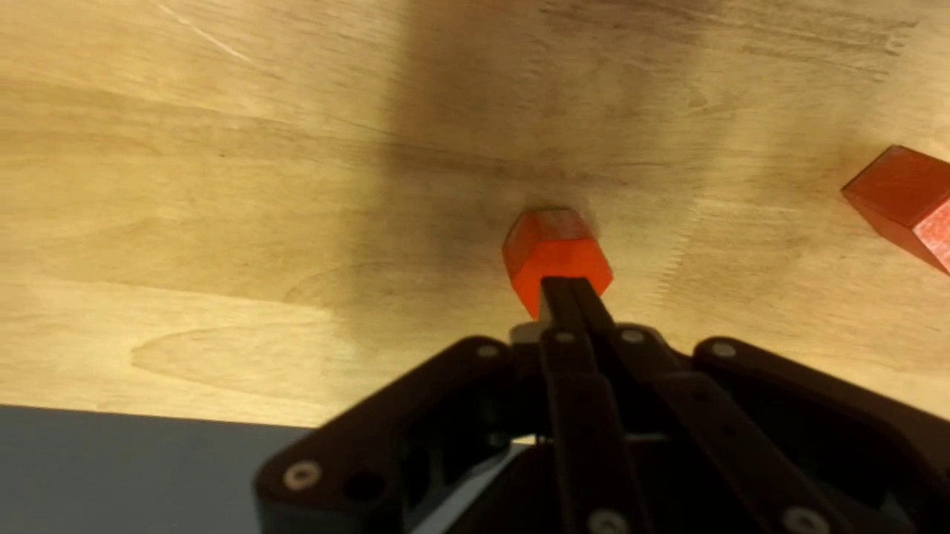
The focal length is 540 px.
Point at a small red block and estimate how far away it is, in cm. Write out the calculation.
Location: (561, 256)
Edges: (507, 272), (597, 241)
Size in the image = √((597 - 507)² + (272 - 241)²) = 95 px
Physical size ≈ 3.5 cm
Distance from the camera = focal length × physical size / size in the image = 540 × 3.5 / 95 = 19.9 cm
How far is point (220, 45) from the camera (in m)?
0.180
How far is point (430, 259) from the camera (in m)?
0.226
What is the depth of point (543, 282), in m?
0.162
